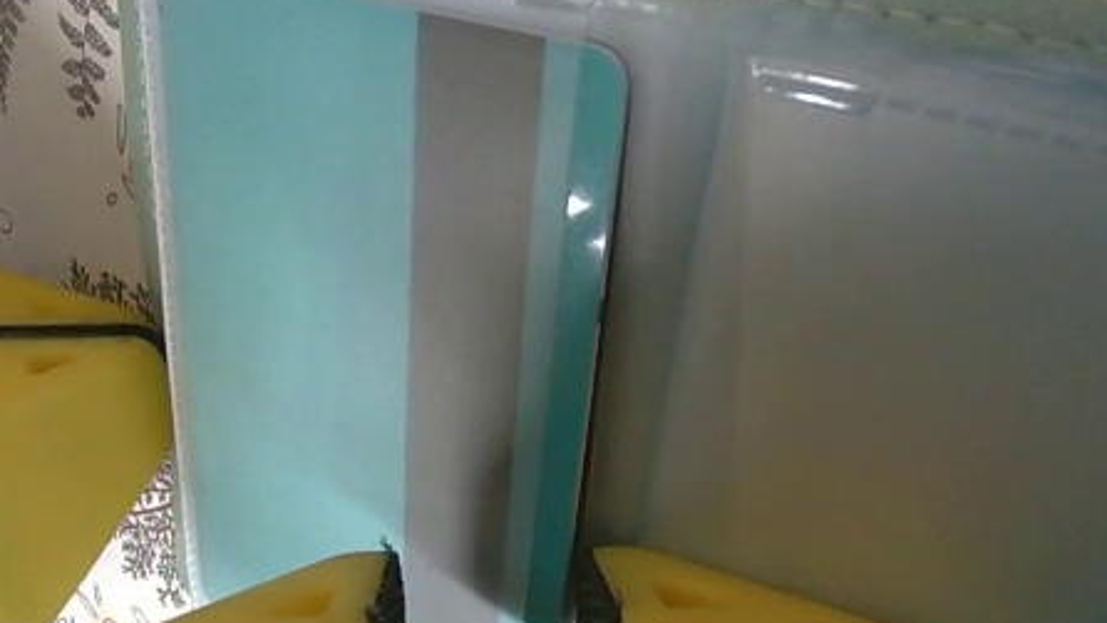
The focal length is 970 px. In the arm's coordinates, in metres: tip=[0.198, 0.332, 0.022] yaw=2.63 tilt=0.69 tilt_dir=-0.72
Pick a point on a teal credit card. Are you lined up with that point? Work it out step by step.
Teal credit card: pixel (378, 376)
Spot straight below the gripper: (509, 578)
Offset right in the image ~ -0.016 m
Offset up in the image ~ 0.018 m
Image right, in the arm's axes = (cos(yaw), sin(yaw)) = (cos(2.63), sin(2.63)) = (-0.872, 0.490)
Image up, in the arm's axes = (-sin(yaw), cos(yaw)) = (-0.490, -0.872)
Move = offset right * image right + offset up * image up = -0.016 * (-0.872, 0.490) + 0.018 * (-0.490, -0.872) = (0.005, -0.024) m
Target = tip + move = (0.198, 0.332) + (0.005, -0.024) = (0.203, 0.308) m
Distance to move = sqrt(0.005**2 + (-0.024)**2) = 0.025 m
Lined up (within 0.02 m)? 0.025 >= 0.02, so no
